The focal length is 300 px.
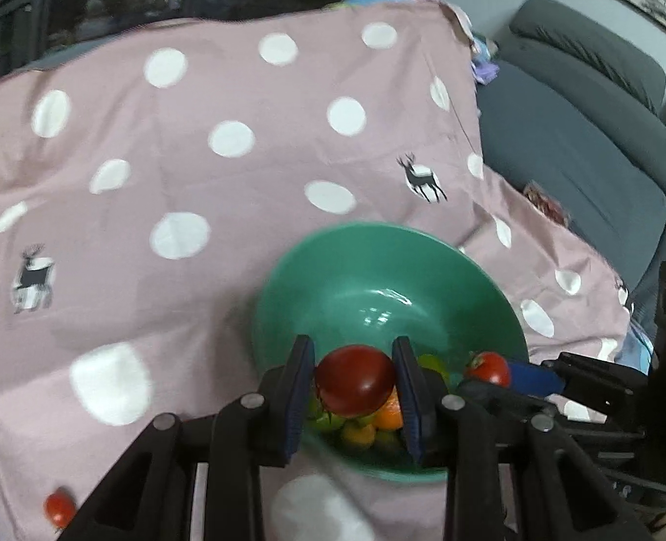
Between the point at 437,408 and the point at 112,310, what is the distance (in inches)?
10.95

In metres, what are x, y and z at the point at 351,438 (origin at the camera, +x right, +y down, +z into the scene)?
(0.011, 0.118, 0.187)

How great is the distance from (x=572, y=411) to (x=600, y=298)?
1.078 ft

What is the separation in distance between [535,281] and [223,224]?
47.7 cm

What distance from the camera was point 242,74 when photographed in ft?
1.32

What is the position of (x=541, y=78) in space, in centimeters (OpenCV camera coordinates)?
(57.6, -54.9, 56.2)

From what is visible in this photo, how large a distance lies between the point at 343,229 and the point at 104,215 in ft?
0.98

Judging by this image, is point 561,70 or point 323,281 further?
point 561,70

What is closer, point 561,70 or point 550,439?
point 550,439

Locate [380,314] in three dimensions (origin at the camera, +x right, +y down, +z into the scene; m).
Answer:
(0.046, 0.042, 0.283)

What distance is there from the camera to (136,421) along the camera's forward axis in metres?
0.17

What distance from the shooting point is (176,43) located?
1.081 ft

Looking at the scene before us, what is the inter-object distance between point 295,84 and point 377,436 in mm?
512

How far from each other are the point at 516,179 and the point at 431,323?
1.528 feet

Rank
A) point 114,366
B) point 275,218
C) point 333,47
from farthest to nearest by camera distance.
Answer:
point 333,47
point 275,218
point 114,366

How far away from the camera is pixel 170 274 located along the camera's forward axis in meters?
0.27

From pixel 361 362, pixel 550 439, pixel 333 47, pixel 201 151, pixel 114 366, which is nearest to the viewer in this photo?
pixel 550 439

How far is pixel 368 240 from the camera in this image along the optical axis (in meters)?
0.26

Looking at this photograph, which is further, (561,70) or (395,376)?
(561,70)

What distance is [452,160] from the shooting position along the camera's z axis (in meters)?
0.52

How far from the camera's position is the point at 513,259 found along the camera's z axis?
443mm

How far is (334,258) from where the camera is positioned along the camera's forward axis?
0.26 meters

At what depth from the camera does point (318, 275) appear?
252 mm
